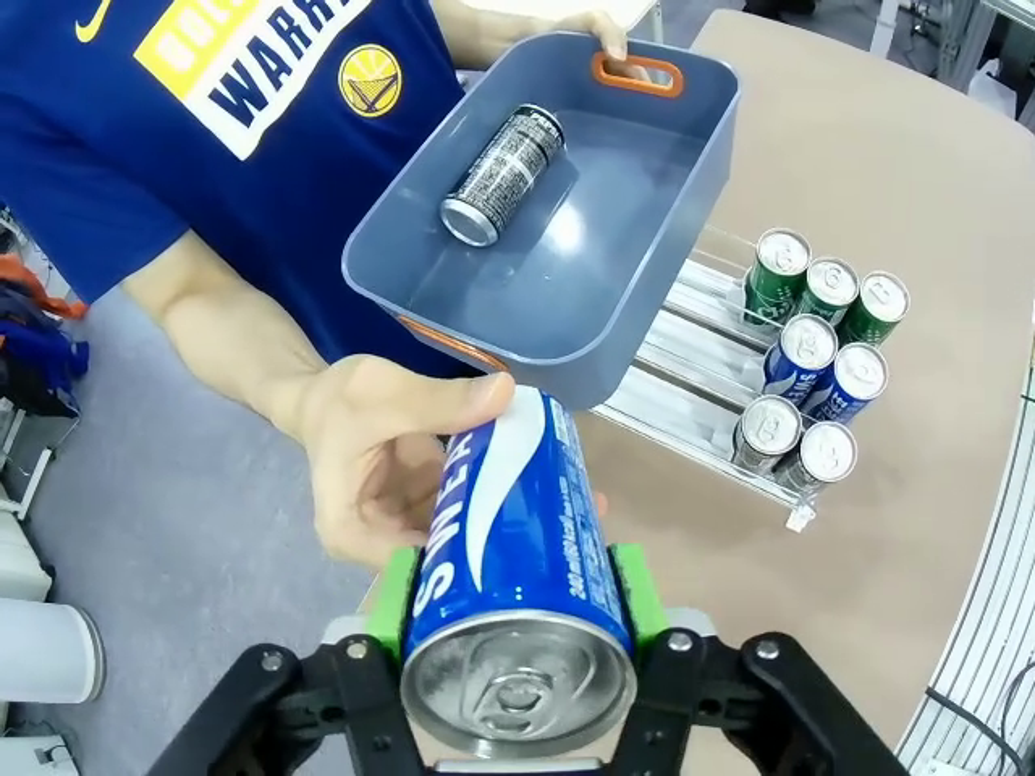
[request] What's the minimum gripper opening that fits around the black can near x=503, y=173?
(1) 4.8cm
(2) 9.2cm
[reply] 1
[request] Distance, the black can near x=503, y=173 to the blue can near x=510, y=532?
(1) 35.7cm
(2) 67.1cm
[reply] 1
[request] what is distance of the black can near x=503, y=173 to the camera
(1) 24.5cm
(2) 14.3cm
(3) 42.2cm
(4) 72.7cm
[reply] 3
